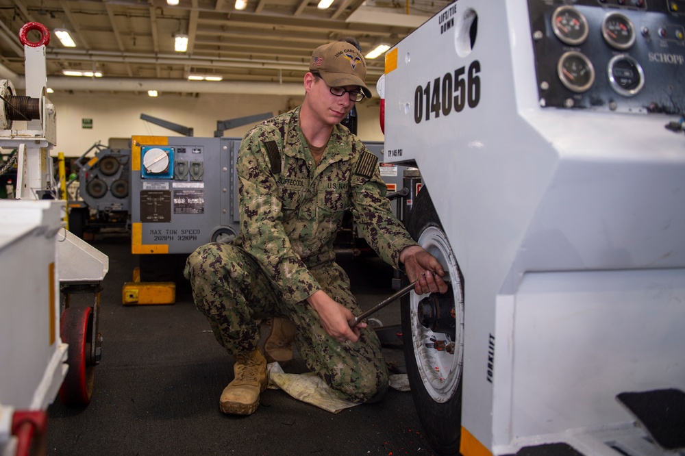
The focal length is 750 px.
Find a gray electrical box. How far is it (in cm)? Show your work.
Location: (194, 192)
Edges: (131, 200), (404, 167)
Size in pixels = sqrt((404 - 131)^2 + (200 - 167)^2) = 275 px
Physical size: about 164.8 cm
Distance = focal length * physical size / size in pixels = 750 * 164.8 / 275 = 449.5 cm
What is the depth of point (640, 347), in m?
1.986
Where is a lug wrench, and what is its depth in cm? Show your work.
Location: (388, 302)
Edges: (347, 323), (448, 274)
Size in pixels = sqrt((448 - 347)^2 + (323 - 274)^2) = 112 px
Physical size: about 37.4 cm
Distance = focal length * physical size / size in pixels = 750 * 37.4 / 112 = 250.4 cm
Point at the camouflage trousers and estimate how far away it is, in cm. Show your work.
Location: (261, 300)
Edges: (187, 261), (387, 378)
Size in pixels = sqrt((387 - 187)^2 + (378 - 261)^2) = 232 px
Physical size: about 87.1 cm
Distance = focal length * physical size / size in pixels = 750 * 87.1 / 232 = 281.6 cm
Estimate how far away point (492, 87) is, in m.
1.955
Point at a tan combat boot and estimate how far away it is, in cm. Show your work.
Location: (245, 385)
Edges: (232, 414), (258, 348)
Size in pixels = sqrt((258 - 232)^2 + (414 - 348)^2) = 71 px
Physical size: about 26.1 cm
Distance = focal length * physical size / size in pixels = 750 * 26.1 / 71 = 275.7 cm
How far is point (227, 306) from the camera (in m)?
2.797
